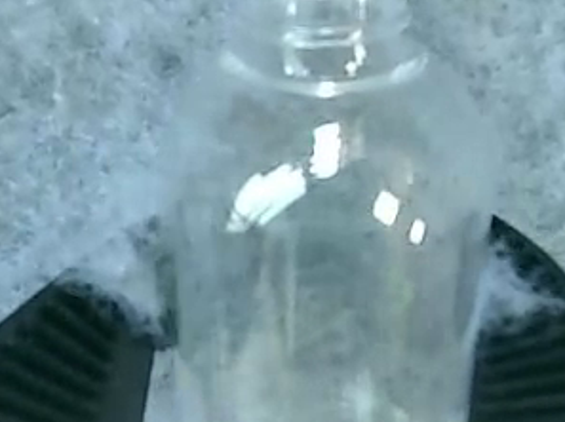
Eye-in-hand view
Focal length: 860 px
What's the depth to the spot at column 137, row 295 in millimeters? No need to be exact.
115

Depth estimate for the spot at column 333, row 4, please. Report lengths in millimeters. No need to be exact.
108

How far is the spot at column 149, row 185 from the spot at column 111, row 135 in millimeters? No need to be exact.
10

